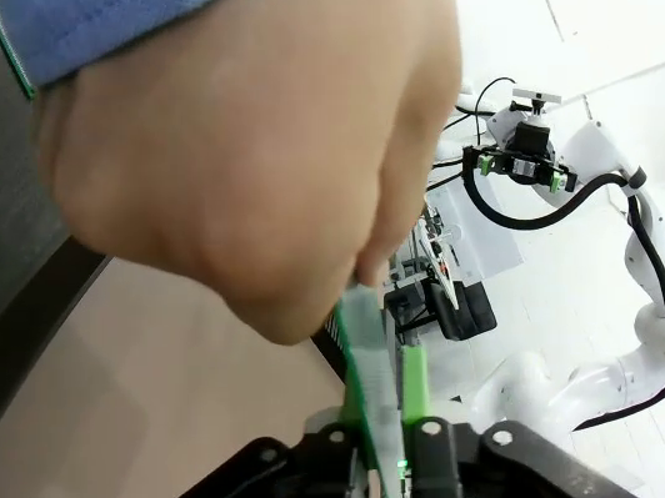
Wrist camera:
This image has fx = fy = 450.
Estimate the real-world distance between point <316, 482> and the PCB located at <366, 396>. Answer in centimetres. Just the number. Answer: 3.0
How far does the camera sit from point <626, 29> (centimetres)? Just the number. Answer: 322.3
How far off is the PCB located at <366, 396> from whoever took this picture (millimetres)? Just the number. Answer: 113
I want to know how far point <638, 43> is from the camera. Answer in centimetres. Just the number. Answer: 325.9
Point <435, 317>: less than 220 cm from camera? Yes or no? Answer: No.
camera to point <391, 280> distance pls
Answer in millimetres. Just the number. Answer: 2775
